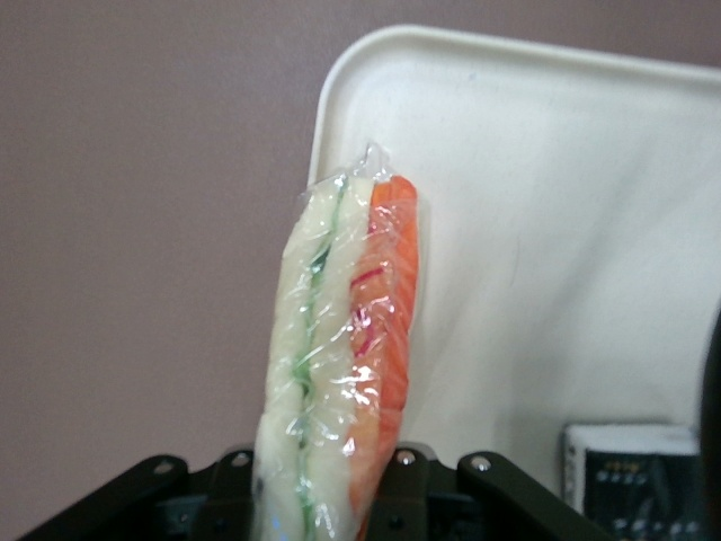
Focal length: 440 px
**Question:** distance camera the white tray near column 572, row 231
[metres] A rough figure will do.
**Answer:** 0.18 m or so.

